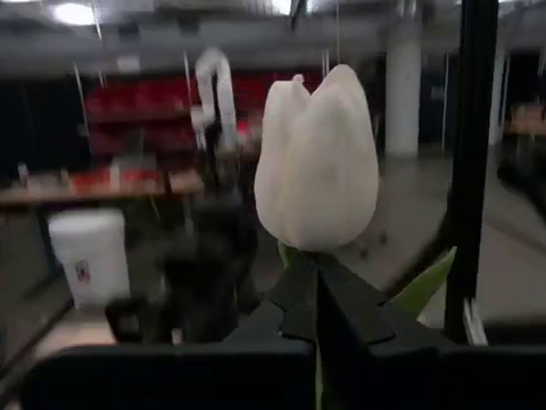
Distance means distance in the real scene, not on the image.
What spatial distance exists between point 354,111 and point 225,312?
0.295 metres

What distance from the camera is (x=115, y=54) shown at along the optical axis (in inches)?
149.29

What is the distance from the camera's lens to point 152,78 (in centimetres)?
372.1

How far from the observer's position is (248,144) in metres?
2.444

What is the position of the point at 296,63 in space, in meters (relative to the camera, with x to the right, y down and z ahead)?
(0.267, -1.598, 4.152)

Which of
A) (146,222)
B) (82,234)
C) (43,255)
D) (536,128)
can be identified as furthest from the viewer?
(536,128)

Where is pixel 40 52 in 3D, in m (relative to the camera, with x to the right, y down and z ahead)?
(-2.347, -1.534, 3.785)

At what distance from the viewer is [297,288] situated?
0.080 metres

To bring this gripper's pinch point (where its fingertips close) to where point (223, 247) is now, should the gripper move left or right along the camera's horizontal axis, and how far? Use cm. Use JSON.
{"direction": "left", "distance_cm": 6.6}

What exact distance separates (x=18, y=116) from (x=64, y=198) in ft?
5.966

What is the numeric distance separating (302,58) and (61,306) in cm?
334.5

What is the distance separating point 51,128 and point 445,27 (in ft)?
14.779

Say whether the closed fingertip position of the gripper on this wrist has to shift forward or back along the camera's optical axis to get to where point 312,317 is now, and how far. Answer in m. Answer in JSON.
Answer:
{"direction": "back", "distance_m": 0.042}

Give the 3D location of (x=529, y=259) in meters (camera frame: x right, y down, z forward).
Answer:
(1.918, 0.404, 2.652)

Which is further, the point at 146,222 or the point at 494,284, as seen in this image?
the point at 146,222

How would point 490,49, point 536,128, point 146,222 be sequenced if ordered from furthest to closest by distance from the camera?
point 536,128 > point 146,222 > point 490,49

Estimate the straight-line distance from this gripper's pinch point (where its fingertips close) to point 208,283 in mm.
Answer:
284

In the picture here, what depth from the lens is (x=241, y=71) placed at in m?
4.138

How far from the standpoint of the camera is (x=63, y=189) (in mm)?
2576

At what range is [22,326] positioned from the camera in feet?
7.389

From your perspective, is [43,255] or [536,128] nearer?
[43,255]

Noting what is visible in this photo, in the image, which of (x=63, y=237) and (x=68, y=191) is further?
(x=68, y=191)

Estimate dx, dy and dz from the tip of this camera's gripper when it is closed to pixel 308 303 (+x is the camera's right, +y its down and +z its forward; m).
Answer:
(-0.007, -0.001, -0.037)

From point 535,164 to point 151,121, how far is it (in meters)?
3.510

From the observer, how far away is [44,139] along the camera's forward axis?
11.984ft

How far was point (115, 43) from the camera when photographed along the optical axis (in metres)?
3.804

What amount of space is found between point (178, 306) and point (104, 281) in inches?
86.60
